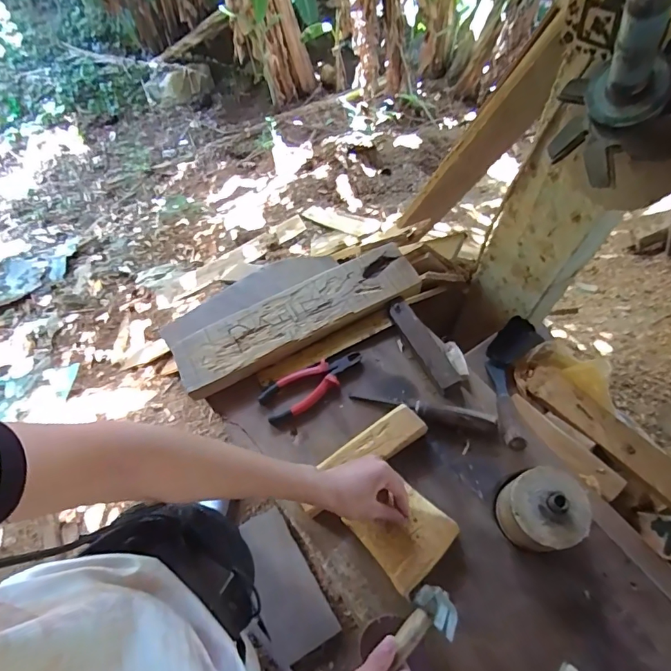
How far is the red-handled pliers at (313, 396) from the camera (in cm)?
77.1
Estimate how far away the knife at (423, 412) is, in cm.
73.3
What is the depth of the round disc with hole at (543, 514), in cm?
61.8
